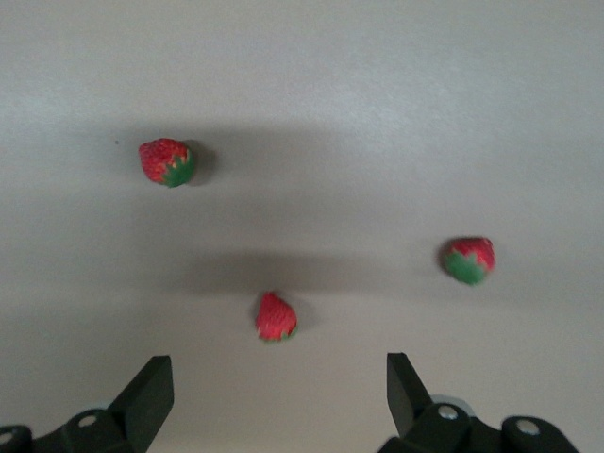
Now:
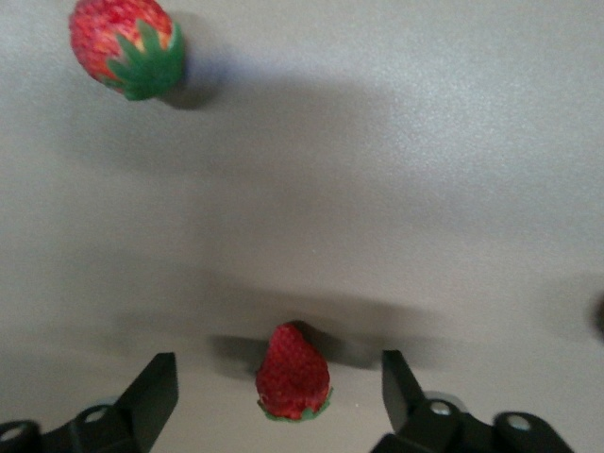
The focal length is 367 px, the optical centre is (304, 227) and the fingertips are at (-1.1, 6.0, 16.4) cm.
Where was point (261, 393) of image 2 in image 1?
[260, 328]
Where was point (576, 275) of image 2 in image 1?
[427, 237]
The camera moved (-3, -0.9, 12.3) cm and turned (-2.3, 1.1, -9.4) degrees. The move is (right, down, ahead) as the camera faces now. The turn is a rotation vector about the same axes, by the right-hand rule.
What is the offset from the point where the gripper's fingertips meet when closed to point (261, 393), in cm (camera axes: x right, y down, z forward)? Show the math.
Match in image 1: (260, 328)
Lens distortion: small
Without the rotation = (260, 328) rotated by (2.3, -1.1, 9.4) degrees = (239, 304)
Shift in y = 304 - 393 = -89 px
Pixels from centre = 304 - 227 = 77 px
Depth = (focal length · move down - pixels from centre · move ahead) / shift = (367 · (-0.9) - 77 · 12.3) / (-89) = (-330.3 - 947.1) / (-89) = -1277.4 / (-89) = 14.4 cm
Right of the camera = (x - centre x) · depth / focal length = (261 - 304) · 14.4 / 367 = -1.7 cm
Down from the camera = (y - centre y) · depth / focal length = (393 - 227) · 14.4 / 367 = 6.5 cm
Offset = (right, down, depth) - fingertips = (-1.7, 6.5, 14.4) - (-1.1, 6.0, 16.4) = (-0.6, 0.5, -2.0) cm
Would the fingertips close on that exact spot? yes
